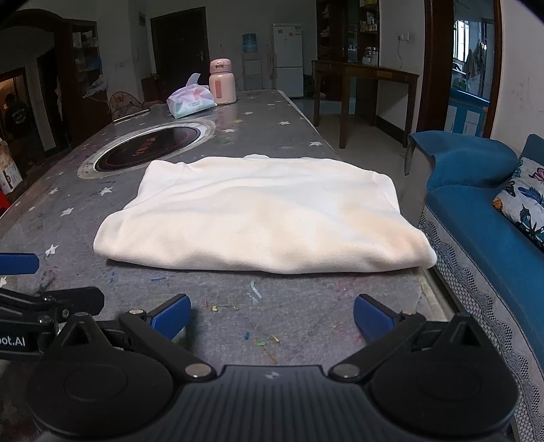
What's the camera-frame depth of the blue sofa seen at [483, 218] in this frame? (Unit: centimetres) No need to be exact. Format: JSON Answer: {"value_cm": 71}
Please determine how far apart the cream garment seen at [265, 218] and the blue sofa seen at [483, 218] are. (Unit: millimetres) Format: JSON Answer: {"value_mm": 969}
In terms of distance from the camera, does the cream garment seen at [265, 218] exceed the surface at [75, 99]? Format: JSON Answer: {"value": false}
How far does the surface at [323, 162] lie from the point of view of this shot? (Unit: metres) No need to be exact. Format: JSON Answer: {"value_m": 0.27}
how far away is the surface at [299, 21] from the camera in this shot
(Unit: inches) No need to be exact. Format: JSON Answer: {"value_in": 132}
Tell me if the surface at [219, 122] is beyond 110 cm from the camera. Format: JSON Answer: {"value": false}
